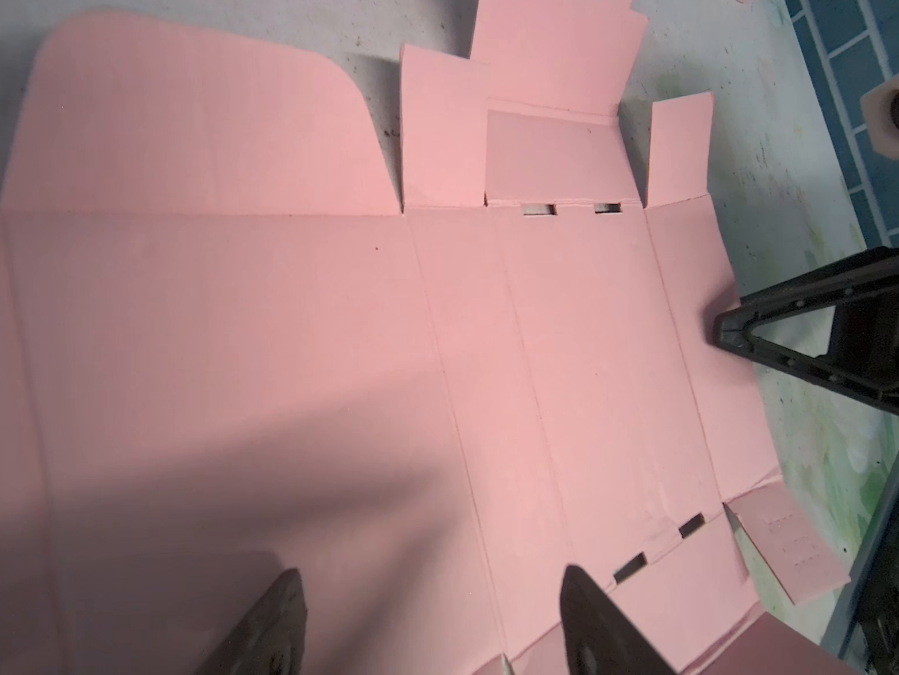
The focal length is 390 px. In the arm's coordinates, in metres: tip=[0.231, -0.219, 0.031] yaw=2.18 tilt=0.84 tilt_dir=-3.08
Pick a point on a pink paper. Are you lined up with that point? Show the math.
Pink paper: at (445, 81)
Going straight down, the gripper lands at: (386, 565)
Gap right in the picture ≈ 0.009 m
Gap up in the picture ≈ 0.146 m
Picture right, in the arm's axes = (cos(yaw), sin(yaw)) = (cos(2.18), sin(2.18)) = (-0.572, 0.820)
Picture up, in the arm's axes = (-sin(yaw), cos(yaw)) = (-0.820, -0.572)
Move = gap right * picture right + gap up * picture up = 0.009 * (-0.572, 0.820) + 0.146 * (-0.820, -0.572) = (-0.125, -0.076) m
Goal = tip + move = (0.231, -0.219) + (-0.125, -0.076) = (0.106, -0.295) m
Length of the move = sqrt((-0.125)^2 + (-0.076)^2) = 0.146 m
Lined up (within 0.02 m)? 0.146 >= 0.02, so no
